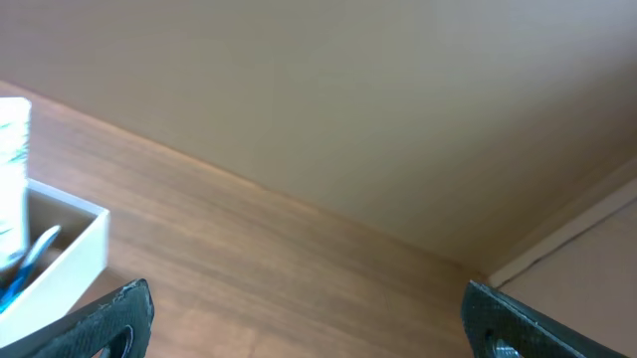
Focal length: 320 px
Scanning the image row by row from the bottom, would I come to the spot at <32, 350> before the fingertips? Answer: yes
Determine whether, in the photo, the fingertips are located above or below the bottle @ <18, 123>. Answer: below
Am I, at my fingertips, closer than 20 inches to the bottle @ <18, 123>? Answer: yes
